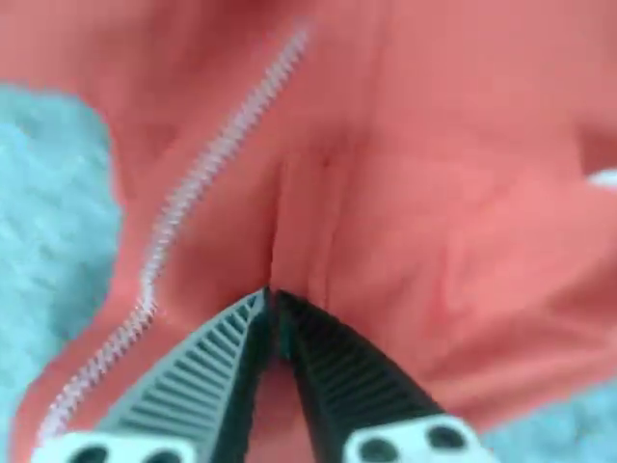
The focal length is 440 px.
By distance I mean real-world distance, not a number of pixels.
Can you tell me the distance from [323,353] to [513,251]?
0.08 m

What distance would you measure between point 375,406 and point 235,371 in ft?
0.10

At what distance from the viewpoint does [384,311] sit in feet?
0.46

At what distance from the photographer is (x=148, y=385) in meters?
0.09

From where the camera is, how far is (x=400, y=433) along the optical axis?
0.07 metres

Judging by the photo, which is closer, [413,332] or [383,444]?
[383,444]

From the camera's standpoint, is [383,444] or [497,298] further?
[497,298]

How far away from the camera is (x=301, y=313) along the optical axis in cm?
11.8

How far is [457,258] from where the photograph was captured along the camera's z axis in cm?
14.0

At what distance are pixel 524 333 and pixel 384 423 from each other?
0.277 ft

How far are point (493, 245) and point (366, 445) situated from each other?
0.09m

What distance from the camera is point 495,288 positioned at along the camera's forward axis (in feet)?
0.47

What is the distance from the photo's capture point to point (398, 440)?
0.07 metres

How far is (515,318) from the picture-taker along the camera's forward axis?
0.468 feet

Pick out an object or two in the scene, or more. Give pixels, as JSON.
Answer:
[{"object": "red shirt", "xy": [434, 192]}]

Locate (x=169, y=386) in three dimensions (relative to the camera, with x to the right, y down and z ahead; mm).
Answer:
(-26, 32, 89)

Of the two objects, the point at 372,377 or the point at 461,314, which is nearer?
the point at 372,377

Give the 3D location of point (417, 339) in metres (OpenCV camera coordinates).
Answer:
(0.038, 0.036, 0.143)
